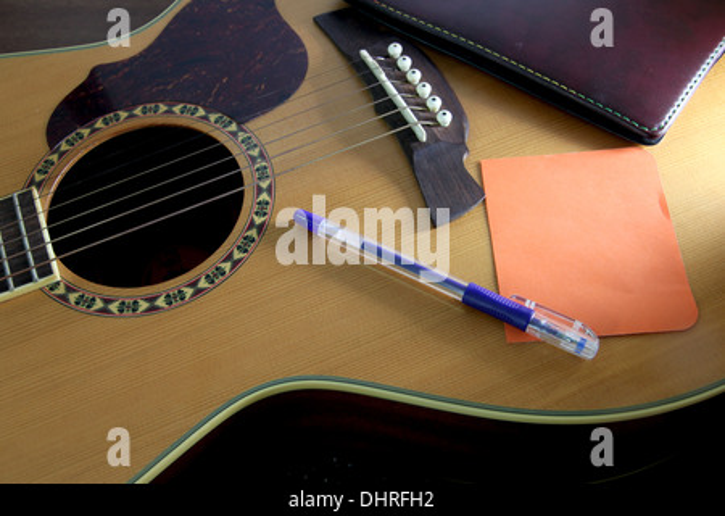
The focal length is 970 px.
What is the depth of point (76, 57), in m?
0.493
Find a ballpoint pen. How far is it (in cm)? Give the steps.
Location: (466, 291)
Opposite edges: (295, 216), (598, 349)
Apparent size = sqrt((598 - 295)^2 + (349 - 216)^2) = 331 px
True size ≈ 13.7 cm
Distance from the camera = focal length * true size / apparent size = 970 * 13.7 / 331 = 40.1 cm
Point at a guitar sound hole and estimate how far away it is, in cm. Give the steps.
Location: (145, 207)
Opposite edges: (53, 247), (239, 166)
Apparent size = sqrt((239 - 53)^2 + (247 - 166)^2) = 203 px
True size ≈ 10.1 cm
Distance from the camera = focal length * true size / apparent size = 970 * 10.1 / 203 = 48.3 cm
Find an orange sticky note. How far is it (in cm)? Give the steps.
Location: (588, 241)
Opposite edges: (482, 163), (696, 318)
Apparent size = sqrt((696 - 482)^2 + (318 - 163)^2) = 264 px
True size ≈ 11.5 cm
Distance from the camera = focal length * true size / apparent size = 970 * 11.5 / 264 = 42.3 cm
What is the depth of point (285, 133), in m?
0.457
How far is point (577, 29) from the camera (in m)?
0.454
